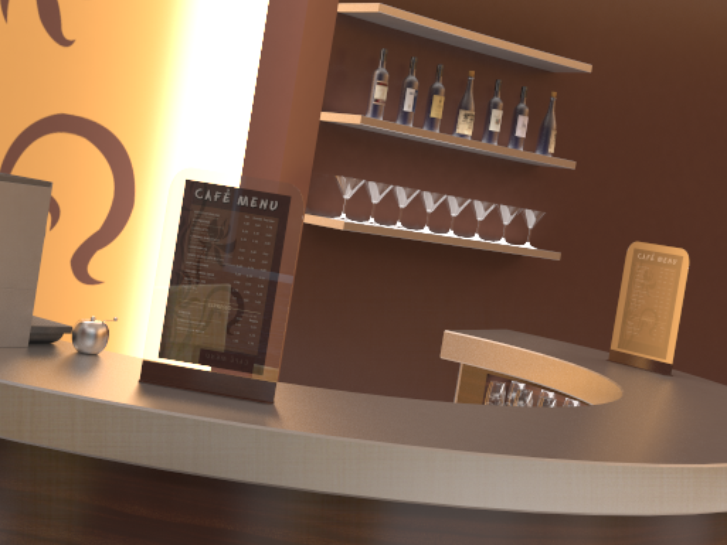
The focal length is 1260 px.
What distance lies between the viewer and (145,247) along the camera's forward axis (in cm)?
552

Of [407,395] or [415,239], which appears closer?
[415,239]

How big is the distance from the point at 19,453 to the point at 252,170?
14.0ft

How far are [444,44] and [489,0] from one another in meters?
0.33

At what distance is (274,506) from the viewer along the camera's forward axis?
7.20 feet

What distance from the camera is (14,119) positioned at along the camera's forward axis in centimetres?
493

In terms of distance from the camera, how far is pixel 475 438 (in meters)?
2.34

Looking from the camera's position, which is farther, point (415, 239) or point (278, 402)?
point (415, 239)

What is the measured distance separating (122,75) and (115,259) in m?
0.78

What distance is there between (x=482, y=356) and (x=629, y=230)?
7.16ft

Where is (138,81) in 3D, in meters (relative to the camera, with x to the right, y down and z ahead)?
(-0.95, -0.81, 5.34)

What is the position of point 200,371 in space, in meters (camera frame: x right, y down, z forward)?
(-0.31, 0.19, 2.39)

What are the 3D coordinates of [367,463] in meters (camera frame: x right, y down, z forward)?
(0.01, 0.33, 2.16)

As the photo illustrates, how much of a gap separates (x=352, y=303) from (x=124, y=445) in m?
3.25

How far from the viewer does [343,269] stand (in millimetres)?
5319

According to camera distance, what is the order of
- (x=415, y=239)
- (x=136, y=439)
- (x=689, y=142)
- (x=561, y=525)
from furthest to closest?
1. (x=689, y=142)
2. (x=415, y=239)
3. (x=561, y=525)
4. (x=136, y=439)

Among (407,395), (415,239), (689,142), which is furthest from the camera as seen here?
(689,142)

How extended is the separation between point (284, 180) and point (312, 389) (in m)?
2.73

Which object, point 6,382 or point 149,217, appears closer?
point 6,382

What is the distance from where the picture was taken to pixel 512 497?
87.7 inches

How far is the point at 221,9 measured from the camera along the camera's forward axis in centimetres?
563

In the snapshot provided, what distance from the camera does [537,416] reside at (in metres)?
2.72

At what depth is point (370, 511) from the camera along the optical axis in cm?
222
